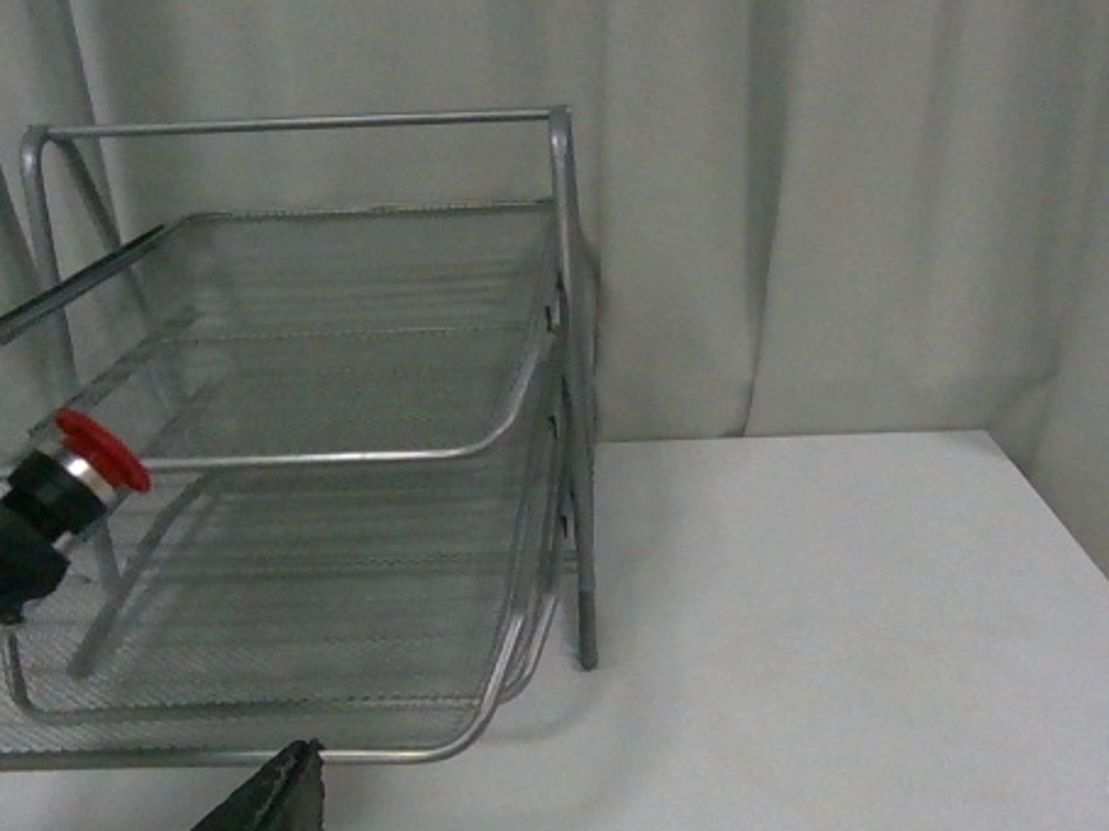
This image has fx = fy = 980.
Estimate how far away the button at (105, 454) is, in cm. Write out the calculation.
True span: about 3.7 cm
Endpoints: (57, 413), (148, 491)
Span in pixels = sqrt((148 - 57)^2 + (491 - 413)^2) = 120 px
Depth = focal length * true span / span in pixels = 980 * 3.7 / 120 = 30.2 cm
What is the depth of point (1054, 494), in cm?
73.1
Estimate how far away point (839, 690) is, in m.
0.518
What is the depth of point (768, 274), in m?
0.688
